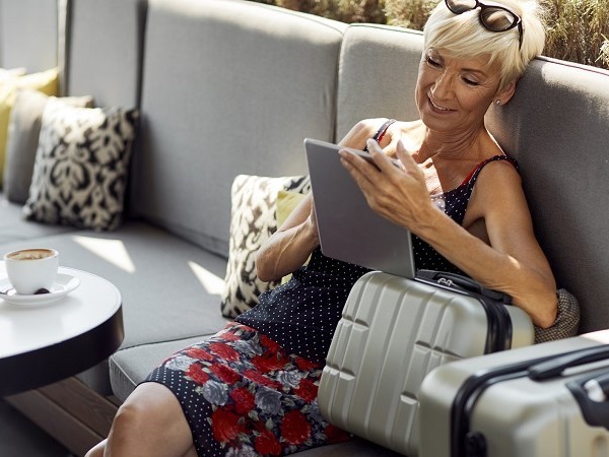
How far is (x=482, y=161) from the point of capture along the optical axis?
2.19 m

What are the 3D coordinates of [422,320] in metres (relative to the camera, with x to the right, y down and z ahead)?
(0.20, 0.16, 1.84)

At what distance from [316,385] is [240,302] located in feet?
2.08

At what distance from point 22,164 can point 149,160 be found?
1.77ft

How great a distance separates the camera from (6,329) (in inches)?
84.2

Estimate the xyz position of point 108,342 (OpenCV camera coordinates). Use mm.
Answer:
(-391, 228, 2168)

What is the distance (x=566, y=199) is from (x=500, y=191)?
13 centimetres

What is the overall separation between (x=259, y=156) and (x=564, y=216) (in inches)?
48.7

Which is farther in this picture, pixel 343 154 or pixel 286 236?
pixel 286 236

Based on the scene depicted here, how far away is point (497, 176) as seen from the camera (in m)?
2.14

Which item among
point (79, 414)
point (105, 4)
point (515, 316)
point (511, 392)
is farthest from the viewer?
point (105, 4)

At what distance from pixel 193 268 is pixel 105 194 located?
1.77ft

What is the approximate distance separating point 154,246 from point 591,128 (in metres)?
1.75

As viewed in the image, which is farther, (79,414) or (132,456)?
(79,414)

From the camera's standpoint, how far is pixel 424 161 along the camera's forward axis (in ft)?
7.63

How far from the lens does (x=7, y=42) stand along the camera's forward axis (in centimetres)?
466

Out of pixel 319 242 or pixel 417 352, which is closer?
pixel 417 352

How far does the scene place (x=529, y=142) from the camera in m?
2.19

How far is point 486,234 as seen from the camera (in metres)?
2.14

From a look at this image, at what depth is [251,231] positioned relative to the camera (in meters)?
2.81

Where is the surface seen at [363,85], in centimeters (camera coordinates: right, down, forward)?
(15, -36, 274)

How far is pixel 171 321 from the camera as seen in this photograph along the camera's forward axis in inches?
110

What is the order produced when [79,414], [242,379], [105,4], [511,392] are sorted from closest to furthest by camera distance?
[511,392] → [242,379] → [79,414] → [105,4]
